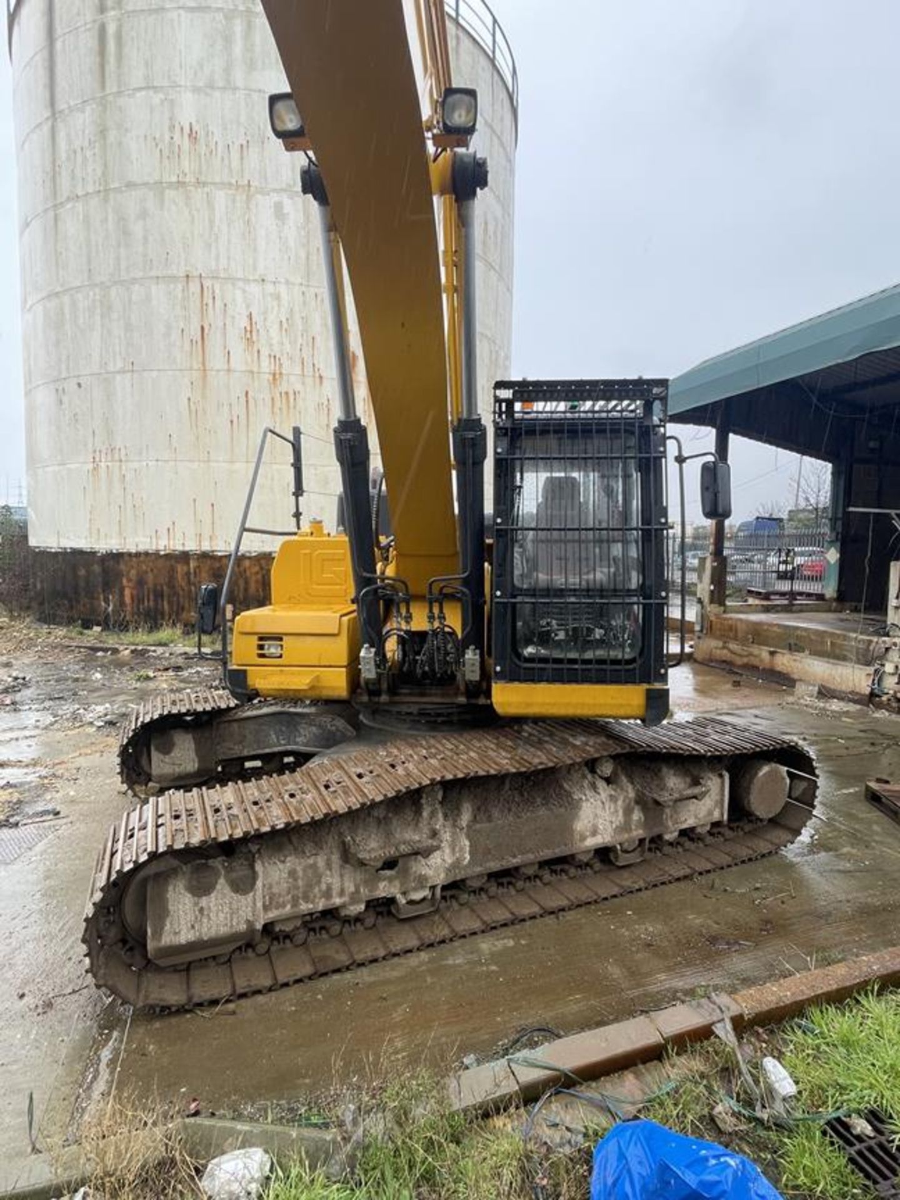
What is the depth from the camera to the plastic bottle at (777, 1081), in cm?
240.4
